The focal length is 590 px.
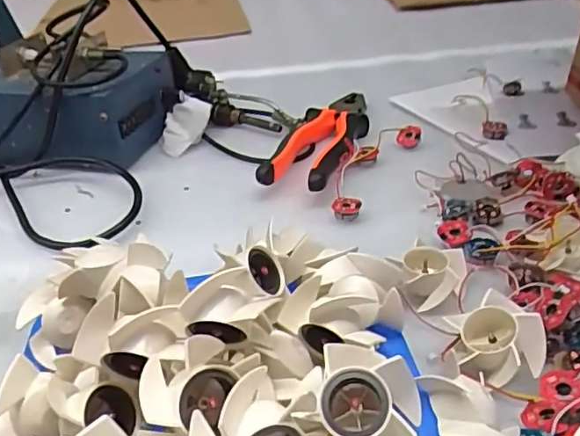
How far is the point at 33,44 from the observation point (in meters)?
0.515

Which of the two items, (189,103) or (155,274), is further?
(189,103)

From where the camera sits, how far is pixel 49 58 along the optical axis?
0.489 m

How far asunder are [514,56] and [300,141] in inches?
12.21

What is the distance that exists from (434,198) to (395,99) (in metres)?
0.189

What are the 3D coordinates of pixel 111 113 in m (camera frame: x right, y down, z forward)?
(-0.139, -0.081, 0.456)

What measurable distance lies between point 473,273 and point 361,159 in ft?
0.499

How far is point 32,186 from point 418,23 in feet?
2.018

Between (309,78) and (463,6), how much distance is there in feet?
1.147

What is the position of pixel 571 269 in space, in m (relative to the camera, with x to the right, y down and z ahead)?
(0.151, 0.028, 0.315)

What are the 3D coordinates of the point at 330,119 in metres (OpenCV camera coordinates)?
(0.034, -0.082, 0.491)

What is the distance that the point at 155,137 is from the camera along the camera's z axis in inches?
19.90

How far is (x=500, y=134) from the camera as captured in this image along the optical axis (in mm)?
465

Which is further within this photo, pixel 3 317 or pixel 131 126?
pixel 131 126

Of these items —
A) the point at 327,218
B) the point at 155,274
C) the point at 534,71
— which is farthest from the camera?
the point at 534,71

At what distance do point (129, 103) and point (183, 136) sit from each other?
2.19 inches

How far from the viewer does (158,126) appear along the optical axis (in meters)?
0.508

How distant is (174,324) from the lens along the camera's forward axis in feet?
0.712

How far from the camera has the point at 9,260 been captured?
384 millimetres

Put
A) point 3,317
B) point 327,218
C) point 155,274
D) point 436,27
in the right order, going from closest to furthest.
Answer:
point 155,274, point 3,317, point 327,218, point 436,27

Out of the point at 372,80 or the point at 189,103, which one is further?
the point at 372,80

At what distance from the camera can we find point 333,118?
49.5 centimetres

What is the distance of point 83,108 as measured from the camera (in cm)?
45.3
